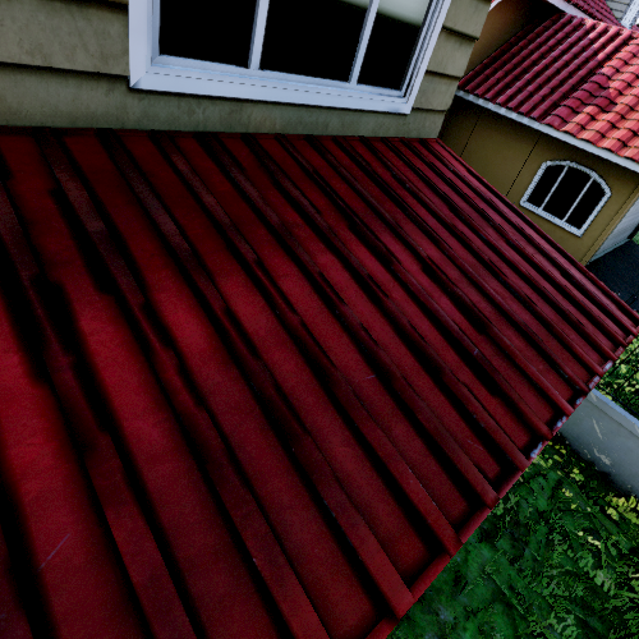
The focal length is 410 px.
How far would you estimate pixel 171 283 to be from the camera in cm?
140

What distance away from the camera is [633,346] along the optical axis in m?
9.63

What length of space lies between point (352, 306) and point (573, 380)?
1.15 metres

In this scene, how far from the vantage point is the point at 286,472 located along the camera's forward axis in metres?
1.16

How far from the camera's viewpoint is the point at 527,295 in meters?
2.27

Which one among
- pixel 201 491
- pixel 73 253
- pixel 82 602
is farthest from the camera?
pixel 73 253

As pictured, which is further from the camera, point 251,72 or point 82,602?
point 251,72

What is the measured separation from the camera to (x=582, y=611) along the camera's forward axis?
4.80 meters

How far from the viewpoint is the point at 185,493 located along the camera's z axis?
1.03 meters

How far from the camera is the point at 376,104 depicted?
2.68 m

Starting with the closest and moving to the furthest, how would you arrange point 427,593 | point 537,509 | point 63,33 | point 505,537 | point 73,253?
point 73,253 < point 63,33 < point 427,593 < point 505,537 < point 537,509

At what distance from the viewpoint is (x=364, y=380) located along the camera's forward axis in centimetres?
148

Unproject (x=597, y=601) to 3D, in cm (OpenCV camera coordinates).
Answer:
(327, 330, 494)

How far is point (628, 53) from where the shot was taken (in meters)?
11.2

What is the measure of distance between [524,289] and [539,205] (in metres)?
11.6

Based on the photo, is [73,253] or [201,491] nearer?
[201,491]

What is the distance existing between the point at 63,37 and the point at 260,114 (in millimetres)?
954

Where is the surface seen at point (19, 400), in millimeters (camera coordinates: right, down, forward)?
(-729, 195, 1013)

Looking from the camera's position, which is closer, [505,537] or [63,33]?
[63,33]

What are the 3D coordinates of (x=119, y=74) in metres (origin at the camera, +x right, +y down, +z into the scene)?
(-0.84, -1.03, 1.67)

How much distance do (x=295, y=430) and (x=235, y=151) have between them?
1.49 meters

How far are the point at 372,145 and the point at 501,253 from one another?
3.70 feet

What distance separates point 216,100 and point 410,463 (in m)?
1.87
